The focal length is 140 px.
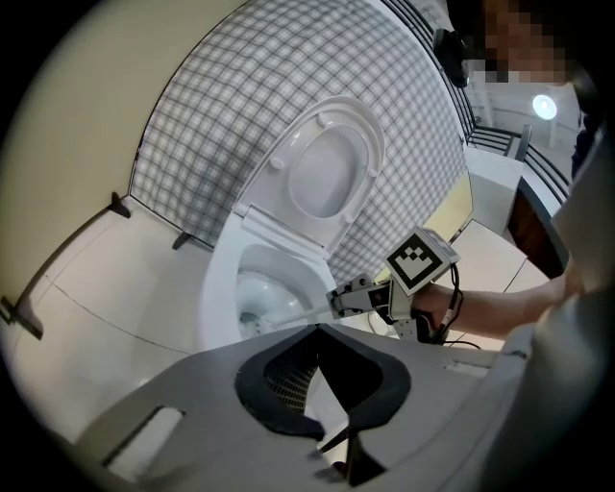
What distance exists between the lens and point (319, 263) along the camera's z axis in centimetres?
49.5

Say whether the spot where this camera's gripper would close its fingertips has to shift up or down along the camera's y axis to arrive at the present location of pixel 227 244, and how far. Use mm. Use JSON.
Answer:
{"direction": "up", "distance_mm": 59}

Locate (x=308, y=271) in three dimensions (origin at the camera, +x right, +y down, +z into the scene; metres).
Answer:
(-0.003, 0.077, 0.459)

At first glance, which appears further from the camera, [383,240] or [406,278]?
[383,240]

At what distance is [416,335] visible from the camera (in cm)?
15.2

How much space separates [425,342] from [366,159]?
0.53 meters

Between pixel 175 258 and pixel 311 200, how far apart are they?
27.74 inches

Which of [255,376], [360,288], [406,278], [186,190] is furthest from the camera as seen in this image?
[186,190]

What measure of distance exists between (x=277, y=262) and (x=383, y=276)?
4.018 feet

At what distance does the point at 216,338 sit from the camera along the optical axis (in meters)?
0.14

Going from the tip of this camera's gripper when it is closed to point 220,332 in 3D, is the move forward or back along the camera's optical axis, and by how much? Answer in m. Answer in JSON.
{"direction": "forward", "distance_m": 0.037}

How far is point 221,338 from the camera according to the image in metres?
0.14

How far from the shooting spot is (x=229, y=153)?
1.733 ft

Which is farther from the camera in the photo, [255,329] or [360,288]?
[255,329]

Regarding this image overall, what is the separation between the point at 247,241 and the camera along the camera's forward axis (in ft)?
1.11

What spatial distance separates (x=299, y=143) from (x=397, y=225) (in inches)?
36.52

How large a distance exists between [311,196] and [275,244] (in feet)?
0.71

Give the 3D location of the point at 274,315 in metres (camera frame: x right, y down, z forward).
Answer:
(-0.125, 0.240, 0.476)

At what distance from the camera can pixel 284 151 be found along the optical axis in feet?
1.15

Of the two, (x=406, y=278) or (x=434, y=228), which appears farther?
(x=434, y=228)

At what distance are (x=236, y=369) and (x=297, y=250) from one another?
410mm

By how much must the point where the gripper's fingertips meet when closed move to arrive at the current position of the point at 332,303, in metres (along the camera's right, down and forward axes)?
(0.039, 0.061, 0.175)

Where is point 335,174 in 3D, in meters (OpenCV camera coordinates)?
(0.093, -0.263, 0.486)

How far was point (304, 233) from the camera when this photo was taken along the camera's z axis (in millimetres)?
496

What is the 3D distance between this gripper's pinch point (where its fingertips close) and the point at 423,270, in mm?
134

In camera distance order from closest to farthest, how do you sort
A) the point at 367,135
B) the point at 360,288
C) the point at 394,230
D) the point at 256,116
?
the point at 360,288 < the point at 367,135 < the point at 256,116 < the point at 394,230

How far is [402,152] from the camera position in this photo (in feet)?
2.19
